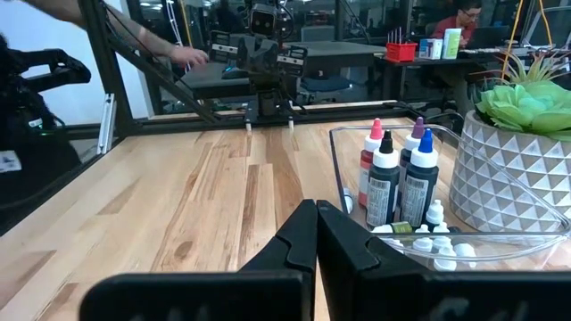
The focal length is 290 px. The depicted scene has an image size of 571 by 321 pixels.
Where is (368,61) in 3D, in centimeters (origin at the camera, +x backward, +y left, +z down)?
(-128.4, -34.7, -44.1)

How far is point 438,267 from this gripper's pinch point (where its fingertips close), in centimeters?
21.7

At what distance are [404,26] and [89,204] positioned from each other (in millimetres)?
3008

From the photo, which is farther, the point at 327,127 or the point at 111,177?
the point at 327,127

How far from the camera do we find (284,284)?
3.5 centimetres

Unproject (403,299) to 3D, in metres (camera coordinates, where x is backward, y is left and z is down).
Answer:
(-0.041, -0.016, 0.020)

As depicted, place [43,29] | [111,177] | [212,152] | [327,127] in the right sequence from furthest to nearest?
[43,29], [327,127], [212,152], [111,177]

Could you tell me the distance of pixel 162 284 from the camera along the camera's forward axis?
0.115ft

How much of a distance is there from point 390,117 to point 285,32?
0.35 meters

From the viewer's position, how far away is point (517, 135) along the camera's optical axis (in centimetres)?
28.3

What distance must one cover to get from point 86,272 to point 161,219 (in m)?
0.10

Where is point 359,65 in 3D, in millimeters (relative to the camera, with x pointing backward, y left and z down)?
(-1293, -309, -428)

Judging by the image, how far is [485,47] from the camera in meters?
2.61

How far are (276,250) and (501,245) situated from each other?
0.34 meters

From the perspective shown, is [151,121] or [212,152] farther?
[151,121]

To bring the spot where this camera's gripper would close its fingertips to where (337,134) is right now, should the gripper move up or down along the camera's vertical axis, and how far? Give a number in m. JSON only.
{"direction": "up", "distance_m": 0.075}

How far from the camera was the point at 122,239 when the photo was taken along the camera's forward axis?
0.34m

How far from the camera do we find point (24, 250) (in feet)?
1.08

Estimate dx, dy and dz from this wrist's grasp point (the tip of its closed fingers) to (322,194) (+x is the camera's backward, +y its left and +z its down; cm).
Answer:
(-30.2, -3.5, 3.0)

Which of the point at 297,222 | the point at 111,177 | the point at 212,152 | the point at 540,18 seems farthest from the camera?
the point at 540,18

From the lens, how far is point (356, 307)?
0.06 meters

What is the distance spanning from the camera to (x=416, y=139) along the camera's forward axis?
1.168 feet

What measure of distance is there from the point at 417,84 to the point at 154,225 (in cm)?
291.5

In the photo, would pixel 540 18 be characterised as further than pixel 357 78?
Yes

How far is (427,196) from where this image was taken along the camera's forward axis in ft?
1.08

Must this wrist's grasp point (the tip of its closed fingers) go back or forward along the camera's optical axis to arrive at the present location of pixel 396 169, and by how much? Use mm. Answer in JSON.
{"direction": "forward", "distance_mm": 230}

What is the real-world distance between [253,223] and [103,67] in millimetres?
556
